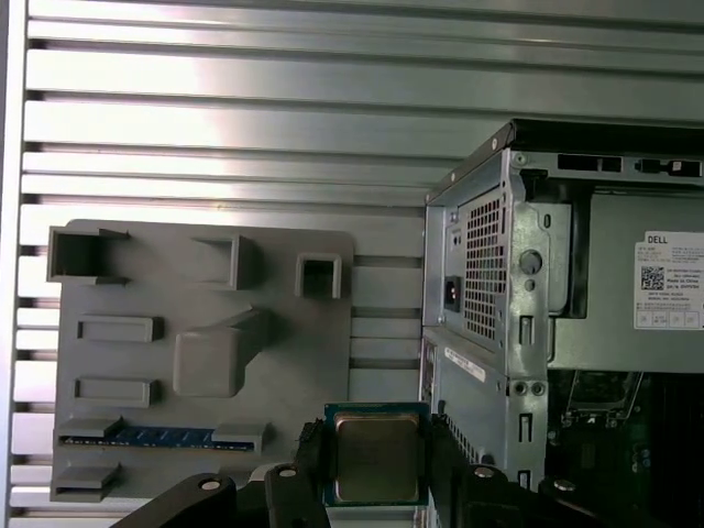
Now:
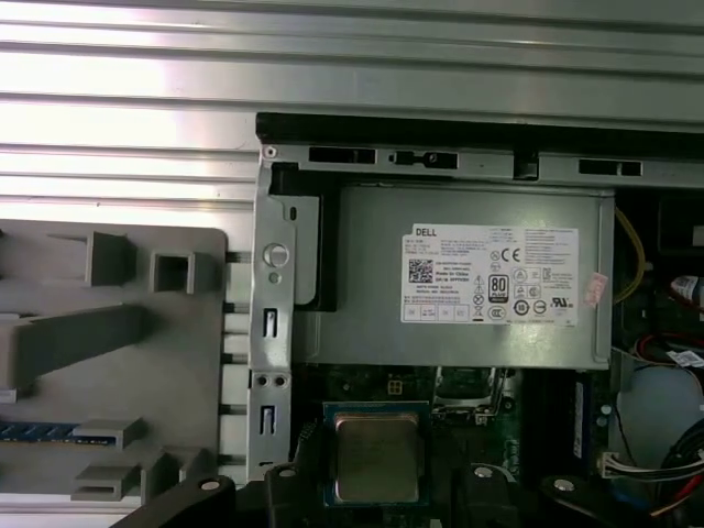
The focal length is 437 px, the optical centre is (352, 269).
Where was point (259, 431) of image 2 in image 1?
[518, 439]
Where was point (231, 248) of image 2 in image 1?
[359, 251]
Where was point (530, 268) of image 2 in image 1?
out of view
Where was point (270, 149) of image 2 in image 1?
[519, 156]
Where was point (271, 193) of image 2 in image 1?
[526, 200]
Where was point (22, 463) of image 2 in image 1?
[150, 468]
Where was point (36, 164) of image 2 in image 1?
[161, 166]
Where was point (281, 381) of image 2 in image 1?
[538, 388]
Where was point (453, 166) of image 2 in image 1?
[696, 174]
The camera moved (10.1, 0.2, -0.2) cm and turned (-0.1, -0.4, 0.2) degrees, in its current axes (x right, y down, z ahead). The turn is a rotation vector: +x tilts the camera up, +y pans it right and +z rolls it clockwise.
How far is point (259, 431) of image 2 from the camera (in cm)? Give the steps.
In image 1: (518, 439)
Lens distortion: small
Without the rotation = (518, 439) rotated by (0.1, 0.4, -0.2) degrees = (522, 438)
Shift in x = 522 - 259 = 263 px
Pixels from centre = 522 - 352 = 170 px
Depth = (focal length * move right - pixels from centre * move ahead) / shift = (437 * 10.1 - 170 * (-0.2)) / 263 = (4413.7 - (-34)) / 263 = 4447.7 / 263 = 16.9 cm
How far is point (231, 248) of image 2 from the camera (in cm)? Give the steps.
In image 1: (359, 251)
Lens distortion: small
Without the rotation = (359, 251) rotated by (0.1, 0.4, -0.2) degrees = (362, 250)
Shift in x = 362 - 231 = 131 px
Pixels from centre = 362 - 352 = 10 px
Depth = (focal length * move right - pixels from centre * move ahead) / shift = (437 * 10.1 - 10 * (-0.2)) / 131 = (4413.7 - (-2)) / 131 = 4415.7 / 131 = 33.7 cm
